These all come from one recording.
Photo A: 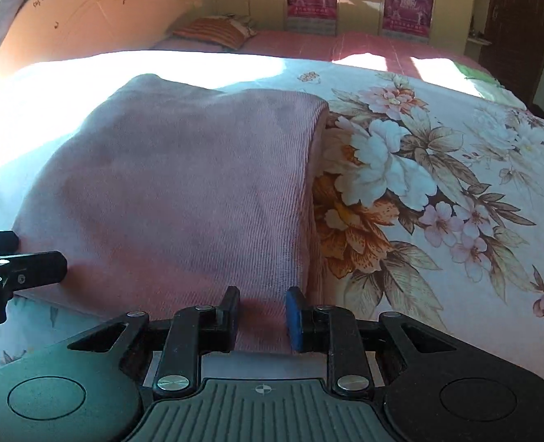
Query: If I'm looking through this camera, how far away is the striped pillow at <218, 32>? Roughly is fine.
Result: Approx. 1.44 m
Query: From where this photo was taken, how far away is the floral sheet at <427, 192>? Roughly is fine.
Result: Approx. 0.24 m
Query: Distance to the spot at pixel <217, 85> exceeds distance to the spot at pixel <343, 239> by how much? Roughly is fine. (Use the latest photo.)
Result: Approx. 0.18 m
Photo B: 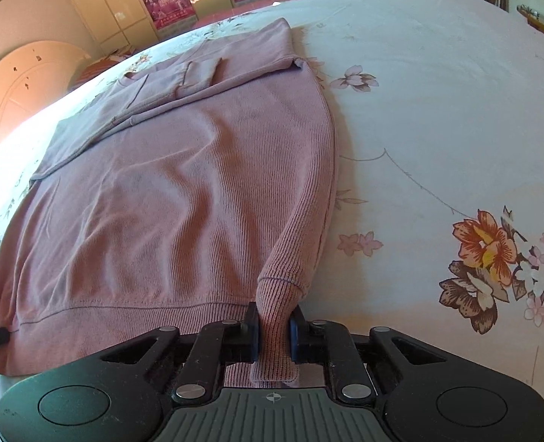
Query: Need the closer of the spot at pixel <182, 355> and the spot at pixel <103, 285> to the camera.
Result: The spot at pixel <182, 355>
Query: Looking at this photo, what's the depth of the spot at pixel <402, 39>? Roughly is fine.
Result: Approx. 0.32 m
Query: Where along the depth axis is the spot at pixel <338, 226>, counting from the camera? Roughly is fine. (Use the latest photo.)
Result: Approx. 0.18 m
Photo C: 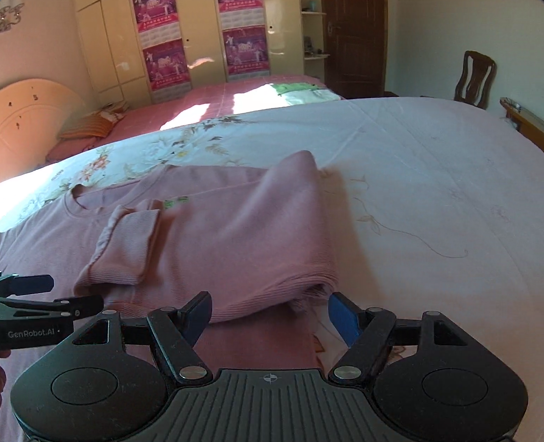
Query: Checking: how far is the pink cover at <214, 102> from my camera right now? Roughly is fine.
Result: Approx. 1.39 m
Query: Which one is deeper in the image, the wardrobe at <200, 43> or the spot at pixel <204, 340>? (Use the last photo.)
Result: The wardrobe at <200, 43>
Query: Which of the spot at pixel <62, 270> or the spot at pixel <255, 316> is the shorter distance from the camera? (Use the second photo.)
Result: The spot at pixel <255, 316>
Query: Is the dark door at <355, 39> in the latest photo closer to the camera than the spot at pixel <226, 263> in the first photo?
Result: No
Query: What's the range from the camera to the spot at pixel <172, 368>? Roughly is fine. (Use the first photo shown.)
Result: Approx. 0.06 m
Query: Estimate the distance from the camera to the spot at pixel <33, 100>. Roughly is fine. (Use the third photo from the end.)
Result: Approx. 0.39 m
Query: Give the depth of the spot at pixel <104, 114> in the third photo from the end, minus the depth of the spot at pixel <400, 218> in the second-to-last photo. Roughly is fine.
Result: 0.04 m
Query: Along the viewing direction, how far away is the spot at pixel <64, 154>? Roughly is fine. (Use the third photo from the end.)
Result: Approx. 0.19 m
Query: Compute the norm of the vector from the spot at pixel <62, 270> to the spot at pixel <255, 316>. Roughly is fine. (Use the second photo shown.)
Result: Approx. 0.24 m
